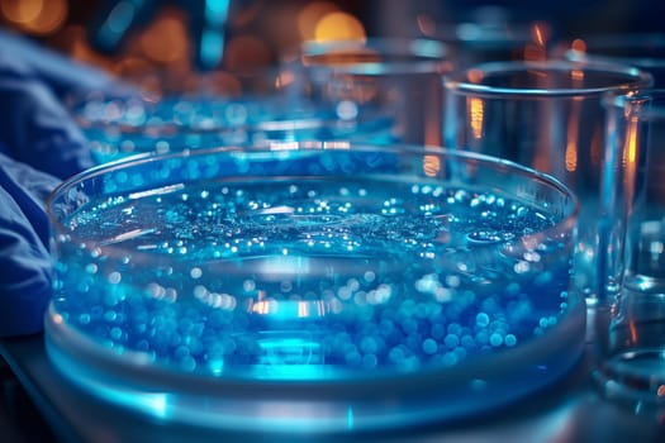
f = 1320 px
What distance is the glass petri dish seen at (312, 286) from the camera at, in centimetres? 23.3
